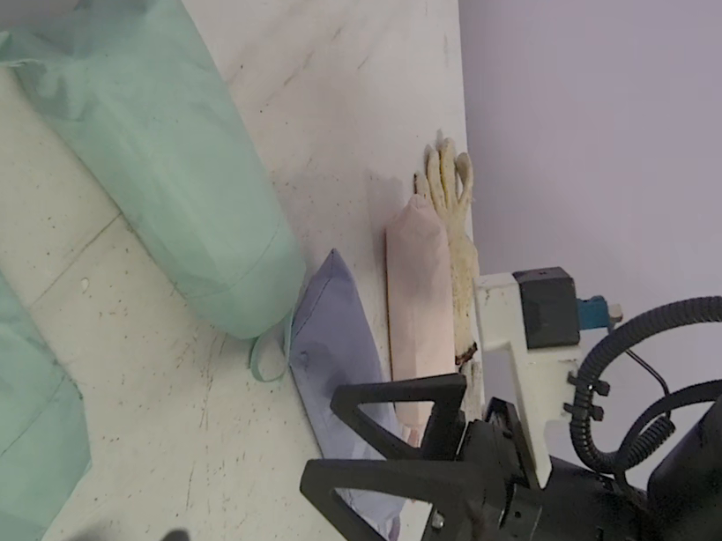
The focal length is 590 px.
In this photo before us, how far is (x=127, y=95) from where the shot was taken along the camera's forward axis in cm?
22.1

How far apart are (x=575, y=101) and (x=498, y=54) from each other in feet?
0.359

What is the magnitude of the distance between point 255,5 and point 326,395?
0.774ft

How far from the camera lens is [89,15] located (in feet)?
0.696

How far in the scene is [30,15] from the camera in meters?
0.228

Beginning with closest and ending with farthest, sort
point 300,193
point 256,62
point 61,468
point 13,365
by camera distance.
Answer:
point 13,365, point 61,468, point 256,62, point 300,193

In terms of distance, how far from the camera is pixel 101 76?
0.212m

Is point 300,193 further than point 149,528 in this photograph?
Yes

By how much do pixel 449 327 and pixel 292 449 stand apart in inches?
7.32

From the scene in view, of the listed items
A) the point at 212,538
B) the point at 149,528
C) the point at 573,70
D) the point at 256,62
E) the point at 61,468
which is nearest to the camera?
the point at 61,468

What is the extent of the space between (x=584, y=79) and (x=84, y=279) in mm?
620

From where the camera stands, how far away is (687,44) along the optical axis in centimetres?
64.1

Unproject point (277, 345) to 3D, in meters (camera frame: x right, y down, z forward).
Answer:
(-0.053, 0.043, 0.375)

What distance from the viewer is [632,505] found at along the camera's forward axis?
1.012 feet

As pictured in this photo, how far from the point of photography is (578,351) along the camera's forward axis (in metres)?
0.282

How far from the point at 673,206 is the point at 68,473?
2.157 feet

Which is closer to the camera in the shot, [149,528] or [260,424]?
[149,528]

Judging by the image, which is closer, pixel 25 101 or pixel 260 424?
pixel 25 101

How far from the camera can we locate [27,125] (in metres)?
0.228

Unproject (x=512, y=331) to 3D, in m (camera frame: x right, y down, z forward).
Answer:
(0.071, 0.026, 0.287)

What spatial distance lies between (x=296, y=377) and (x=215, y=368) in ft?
0.241

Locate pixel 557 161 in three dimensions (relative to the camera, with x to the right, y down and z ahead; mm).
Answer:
(238, -126, 723)

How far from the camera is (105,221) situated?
0.261 metres
